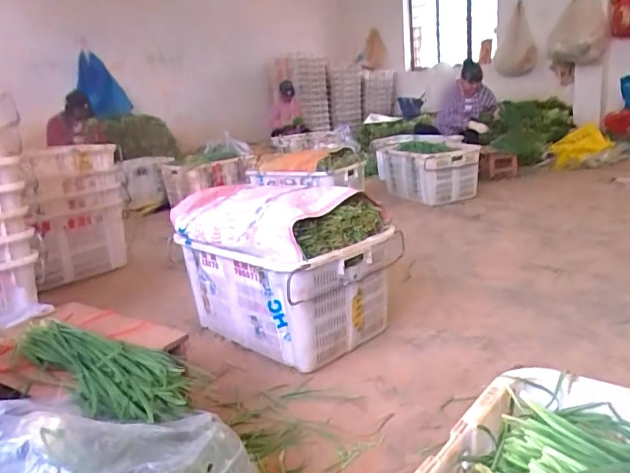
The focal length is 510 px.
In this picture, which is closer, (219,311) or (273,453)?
(273,453)

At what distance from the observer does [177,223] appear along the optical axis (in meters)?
1.761

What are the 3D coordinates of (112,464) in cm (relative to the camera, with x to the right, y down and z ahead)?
(-30.9, 34.9, 80.6)

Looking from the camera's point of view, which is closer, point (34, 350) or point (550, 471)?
point (550, 471)

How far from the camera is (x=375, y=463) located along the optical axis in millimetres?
1140

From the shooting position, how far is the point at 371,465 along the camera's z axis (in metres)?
1.133

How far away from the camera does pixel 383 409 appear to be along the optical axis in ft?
4.412

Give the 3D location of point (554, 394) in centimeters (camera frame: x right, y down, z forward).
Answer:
(35.0, 23.0, 72.2)

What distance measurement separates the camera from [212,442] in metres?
0.931

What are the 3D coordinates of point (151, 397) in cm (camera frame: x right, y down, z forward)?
(-31.5, 31.3, 101.7)

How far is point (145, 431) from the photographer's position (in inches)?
34.78

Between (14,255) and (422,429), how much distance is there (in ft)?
4.811

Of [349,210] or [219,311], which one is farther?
[219,311]

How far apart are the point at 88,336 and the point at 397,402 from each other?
30.85 inches

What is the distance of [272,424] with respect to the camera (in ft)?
4.345

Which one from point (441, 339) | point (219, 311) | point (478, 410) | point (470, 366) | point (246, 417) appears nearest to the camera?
point (478, 410)

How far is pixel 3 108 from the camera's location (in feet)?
5.948

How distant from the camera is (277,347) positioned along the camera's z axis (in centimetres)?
159.2

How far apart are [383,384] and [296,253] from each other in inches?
17.94

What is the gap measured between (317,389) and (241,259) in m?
0.443

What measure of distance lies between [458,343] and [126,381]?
1.032 meters

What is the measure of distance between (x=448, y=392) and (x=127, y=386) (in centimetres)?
84.0

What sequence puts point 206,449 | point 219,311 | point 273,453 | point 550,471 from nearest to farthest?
point 550,471
point 206,449
point 273,453
point 219,311
